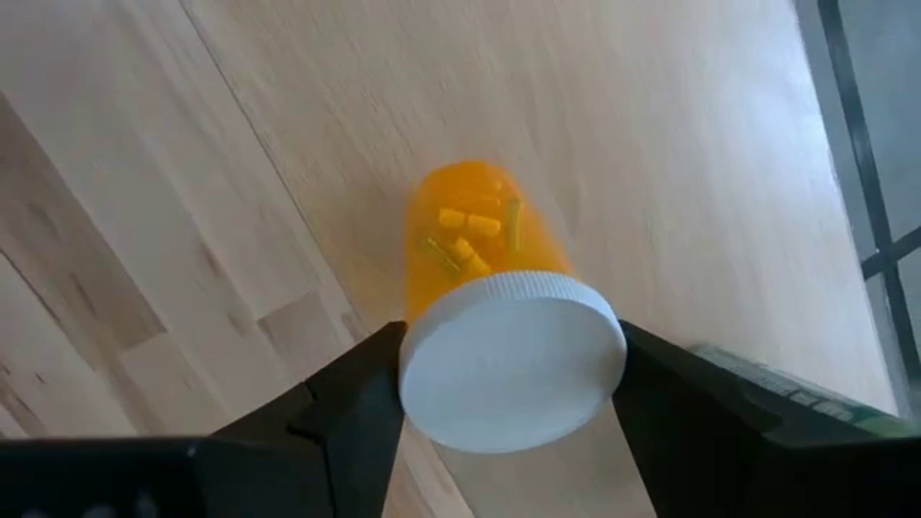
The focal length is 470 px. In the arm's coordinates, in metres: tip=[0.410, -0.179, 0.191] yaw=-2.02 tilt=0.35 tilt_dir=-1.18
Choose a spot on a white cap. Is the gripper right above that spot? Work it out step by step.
White cap: at (513, 353)
Spot straight below the gripper: (515, 338)
Offset right in the picture ≈ -0.008 m
Offset up in the picture ≈ 0.004 m
Picture right, in the arm's axes = (cos(yaw), sin(yaw)) = (cos(-2.02), sin(-2.02)) = (-0.434, -0.901)
Picture up, in the arm's axes = (-sin(yaw), cos(yaw)) = (0.901, -0.434)
Move = offset right × picture right + offset up × picture up = -0.008 × (-0.434, -0.901) + 0.004 × (0.901, -0.434) = (0.007, 0.005) m
Goal = tip + move = (0.410, -0.179) + (0.007, 0.005) = (0.417, -0.174) m
Length of the move = √(0.007² + 0.005²) = 0.009 m
Lined up (within 0.02 m)? 0.009 < 0.02, so yes
